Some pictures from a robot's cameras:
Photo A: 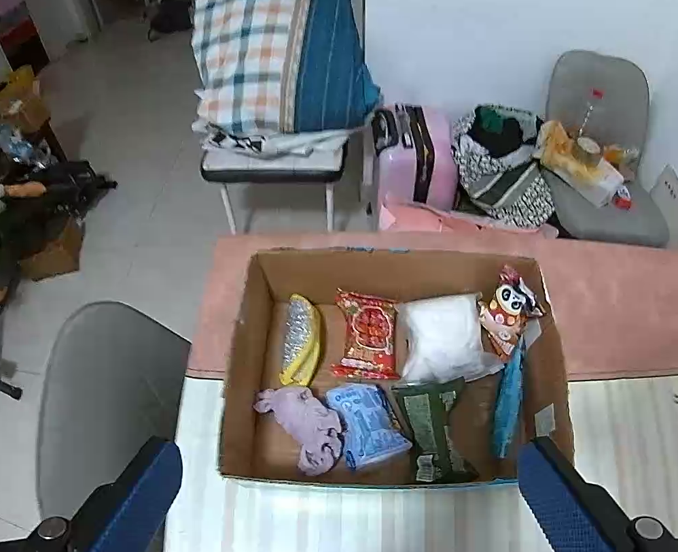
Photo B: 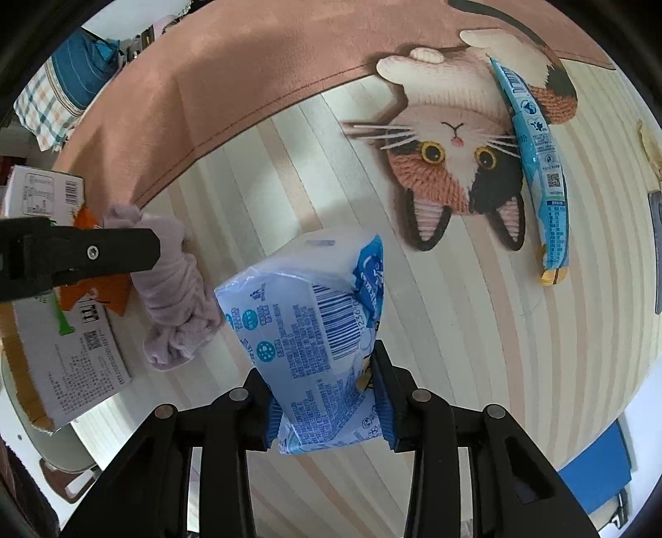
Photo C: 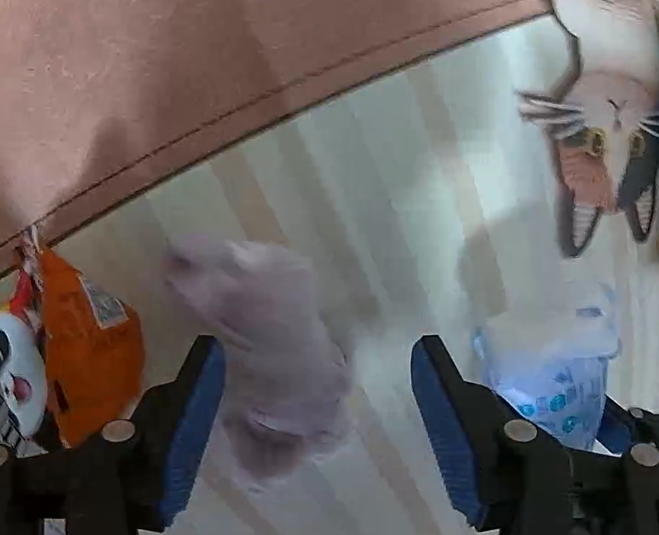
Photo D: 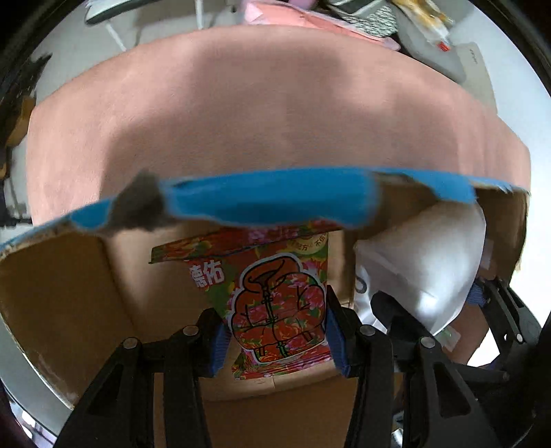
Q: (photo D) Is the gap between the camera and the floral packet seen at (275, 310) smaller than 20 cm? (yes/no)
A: yes
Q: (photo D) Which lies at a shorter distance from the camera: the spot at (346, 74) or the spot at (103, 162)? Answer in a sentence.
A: Of the spot at (346, 74) and the spot at (103, 162), the one in front from the camera's view is the spot at (103, 162).
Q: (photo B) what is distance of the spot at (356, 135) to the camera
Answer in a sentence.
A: The range from the camera to the spot at (356, 135) is 16.7 cm.
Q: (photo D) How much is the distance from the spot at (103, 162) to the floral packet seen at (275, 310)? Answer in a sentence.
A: The spot at (103, 162) and the floral packet seen at (275, 310) are 15.4 cm apart.
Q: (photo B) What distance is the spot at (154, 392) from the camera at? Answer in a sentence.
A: The range from the camera to the spot at (154, 392) is 22.7 cm.
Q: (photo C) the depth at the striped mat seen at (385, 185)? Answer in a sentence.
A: The depth of the striped mat seen at (385, 185) is 18.1 cm.
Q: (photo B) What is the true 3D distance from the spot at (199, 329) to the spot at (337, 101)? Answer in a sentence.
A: Between the spot at (199, 329) and the spot at (337, 101), the distance is 21.5 cm.
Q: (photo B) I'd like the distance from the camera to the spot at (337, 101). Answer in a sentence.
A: The spot at (337, 101) appears at a camera distance of 16.5 cm.
